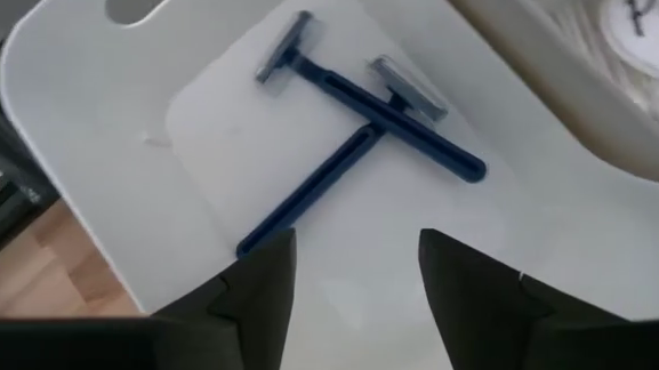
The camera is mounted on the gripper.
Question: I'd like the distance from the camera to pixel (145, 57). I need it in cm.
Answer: Around 16.1 cm

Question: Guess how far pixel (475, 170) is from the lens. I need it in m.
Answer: Around 0.157 m

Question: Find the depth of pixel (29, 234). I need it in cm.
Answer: Around 20.7 cm

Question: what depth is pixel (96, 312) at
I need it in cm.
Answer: Around 19.9 cm

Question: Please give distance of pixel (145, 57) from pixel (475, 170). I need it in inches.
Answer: Around 6.0 in

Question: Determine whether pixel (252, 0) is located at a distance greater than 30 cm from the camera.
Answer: Nope

